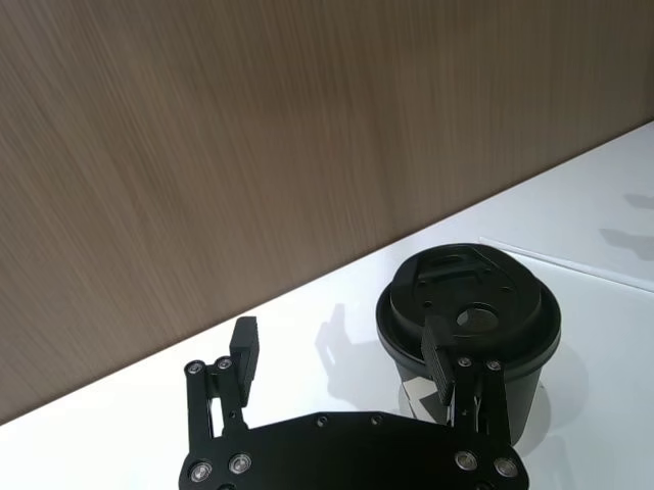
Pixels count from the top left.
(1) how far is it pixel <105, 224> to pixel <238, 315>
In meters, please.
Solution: 0.149 m
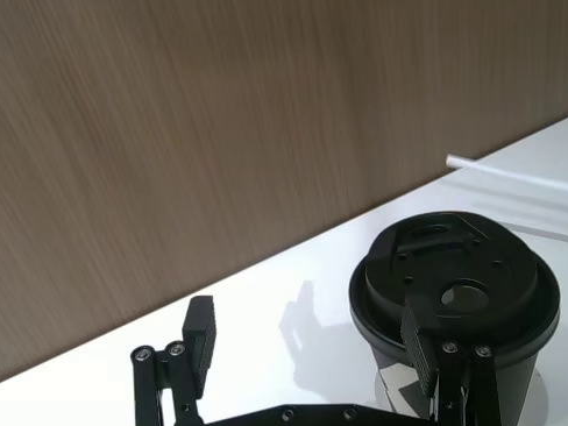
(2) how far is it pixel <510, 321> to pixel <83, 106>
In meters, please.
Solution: 0.288 m
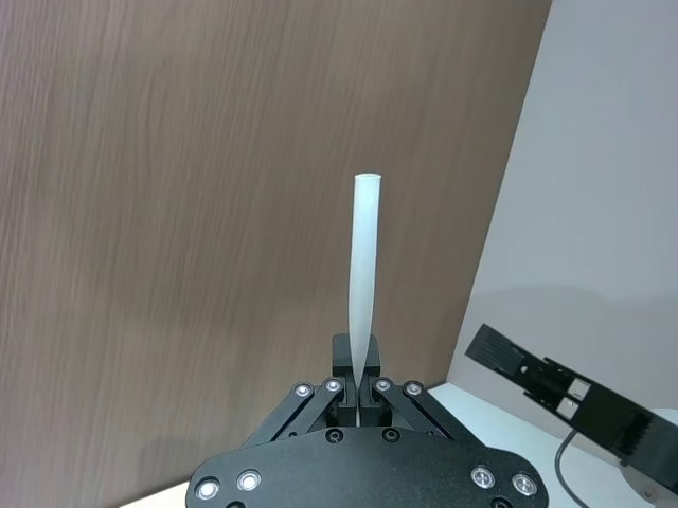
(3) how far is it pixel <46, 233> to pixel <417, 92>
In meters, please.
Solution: 0.430 m
